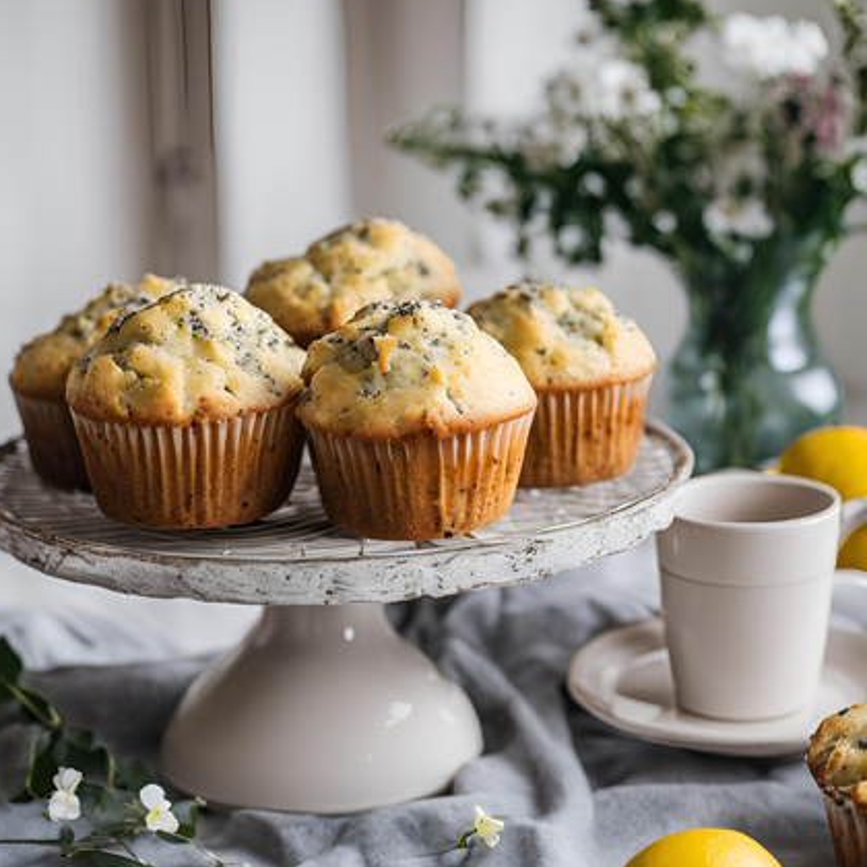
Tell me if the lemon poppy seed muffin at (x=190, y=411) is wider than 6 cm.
yes
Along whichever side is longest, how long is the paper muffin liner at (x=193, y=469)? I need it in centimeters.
7 cm
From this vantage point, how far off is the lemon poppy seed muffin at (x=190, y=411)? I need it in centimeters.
62 cm
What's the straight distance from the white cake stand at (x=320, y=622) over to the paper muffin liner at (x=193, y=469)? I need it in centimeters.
9 cm
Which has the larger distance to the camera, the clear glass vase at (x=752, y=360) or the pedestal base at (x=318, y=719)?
the clear glass vase
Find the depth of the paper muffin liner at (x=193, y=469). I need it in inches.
25 in
